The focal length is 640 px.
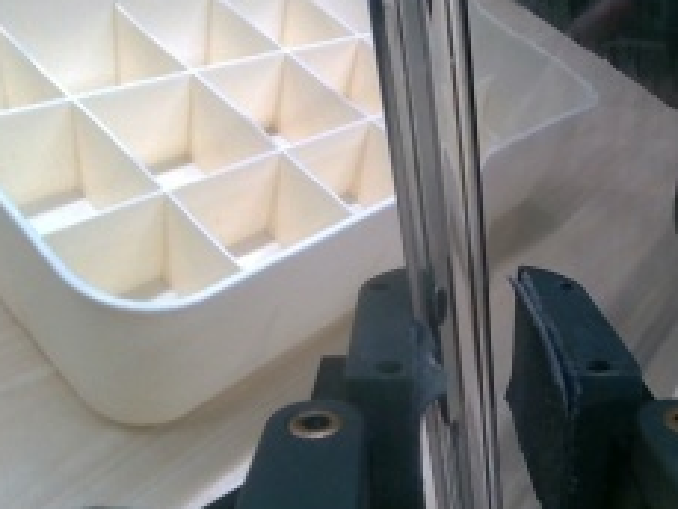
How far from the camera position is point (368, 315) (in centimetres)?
9.2

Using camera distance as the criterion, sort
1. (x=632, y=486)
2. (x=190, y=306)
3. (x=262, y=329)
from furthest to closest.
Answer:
(x=262, y=329), (x=190, y=306), (x=632, y=486)

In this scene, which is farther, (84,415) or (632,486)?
(84,415)

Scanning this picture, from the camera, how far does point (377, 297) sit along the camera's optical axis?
0.098m

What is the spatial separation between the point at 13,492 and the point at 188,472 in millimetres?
53

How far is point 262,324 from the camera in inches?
8.85

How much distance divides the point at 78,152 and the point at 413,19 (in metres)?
0.247

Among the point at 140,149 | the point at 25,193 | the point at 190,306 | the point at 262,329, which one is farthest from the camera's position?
the point at 140,149

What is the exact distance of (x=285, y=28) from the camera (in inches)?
16.38

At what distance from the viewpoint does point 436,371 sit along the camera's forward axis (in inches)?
3.37

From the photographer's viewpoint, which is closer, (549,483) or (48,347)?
(549,483)

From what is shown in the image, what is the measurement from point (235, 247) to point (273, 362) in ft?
0.199

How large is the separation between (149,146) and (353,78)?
0.440 feet

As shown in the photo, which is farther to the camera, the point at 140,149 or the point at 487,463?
the point at 140,149

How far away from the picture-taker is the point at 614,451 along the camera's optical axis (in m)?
0.073

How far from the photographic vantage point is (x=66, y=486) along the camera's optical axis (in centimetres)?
21.5

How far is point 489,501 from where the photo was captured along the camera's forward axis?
0.296ft

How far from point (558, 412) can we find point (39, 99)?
11.00 inches

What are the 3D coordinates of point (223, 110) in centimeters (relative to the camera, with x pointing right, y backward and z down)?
(-5.1, -30.1, -6.5)

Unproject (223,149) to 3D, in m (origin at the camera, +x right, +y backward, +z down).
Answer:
(-0.053, -0.312, -0.049)

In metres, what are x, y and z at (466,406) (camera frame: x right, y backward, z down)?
(0.018, -0.086, 0.021)

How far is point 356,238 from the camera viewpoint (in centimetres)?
23.0

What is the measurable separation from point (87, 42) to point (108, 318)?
20.5 cm
